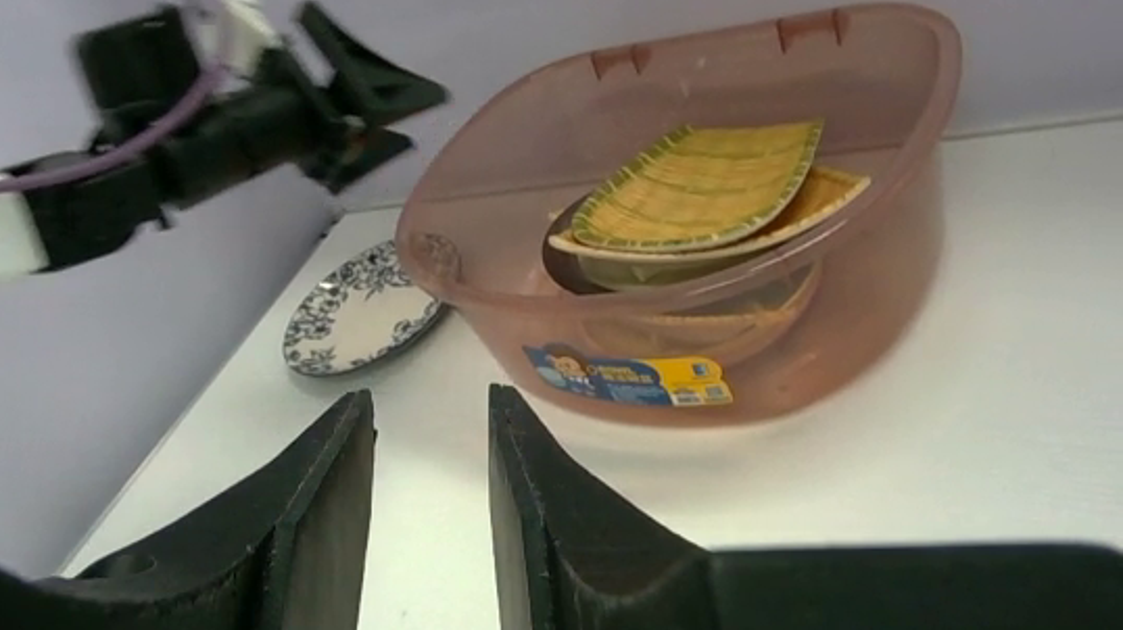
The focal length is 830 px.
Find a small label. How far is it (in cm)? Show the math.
Position in the image: (654, 372)
Opposite edges: (537, 370), (727, 386)
Span in pixels = sqrt((727 - 537)^2 + (386 - 370)^2) = 191 px
Real span ≈ 13.5 cm
Depth = focal length * real span / span in pixels = 830 * 13.5 / 191 = 58.7 cm
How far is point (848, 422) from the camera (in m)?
0.534
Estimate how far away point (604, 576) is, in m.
0.065
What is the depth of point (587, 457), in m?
0.615
